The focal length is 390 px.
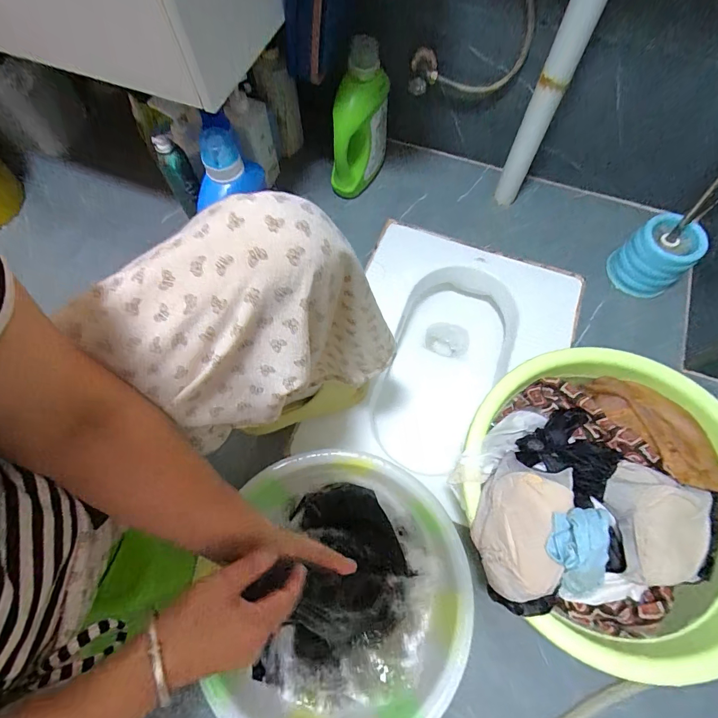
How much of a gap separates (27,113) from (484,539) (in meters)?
1.290

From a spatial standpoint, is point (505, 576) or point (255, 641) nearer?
point (255, 641)

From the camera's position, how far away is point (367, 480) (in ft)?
1.948

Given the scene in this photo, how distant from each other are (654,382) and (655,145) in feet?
1.792

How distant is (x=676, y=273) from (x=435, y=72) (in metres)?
0.593

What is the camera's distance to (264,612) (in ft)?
1.018

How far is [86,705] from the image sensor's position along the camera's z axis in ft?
0.834

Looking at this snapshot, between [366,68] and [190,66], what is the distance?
1.116ft

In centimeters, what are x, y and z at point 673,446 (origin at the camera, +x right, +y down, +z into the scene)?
(43.2, 12.0, 53.3)

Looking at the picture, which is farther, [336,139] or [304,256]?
[336,139]

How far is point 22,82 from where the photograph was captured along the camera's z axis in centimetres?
91.2

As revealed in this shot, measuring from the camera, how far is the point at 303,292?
0.276m

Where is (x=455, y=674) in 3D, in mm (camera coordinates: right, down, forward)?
(117, 380, 467)

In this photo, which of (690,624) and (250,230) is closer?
(250,230)

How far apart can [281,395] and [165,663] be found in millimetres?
203

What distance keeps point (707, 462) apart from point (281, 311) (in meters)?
0.618

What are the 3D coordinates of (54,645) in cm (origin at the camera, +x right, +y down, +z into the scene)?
(-22.7, 21.3, 28.9)

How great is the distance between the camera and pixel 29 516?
0.888ft

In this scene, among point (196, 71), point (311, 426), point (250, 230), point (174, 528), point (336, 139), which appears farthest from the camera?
point (336, 139)

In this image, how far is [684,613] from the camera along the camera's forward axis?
0.505 meters

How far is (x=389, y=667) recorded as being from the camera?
0.520 m

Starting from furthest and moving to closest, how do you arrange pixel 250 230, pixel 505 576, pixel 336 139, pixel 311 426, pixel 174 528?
pixel 336 139
pixel 311 426
pixel 505 576
pixel 174 528
pixel 250 230

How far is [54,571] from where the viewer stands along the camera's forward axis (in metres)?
0.285
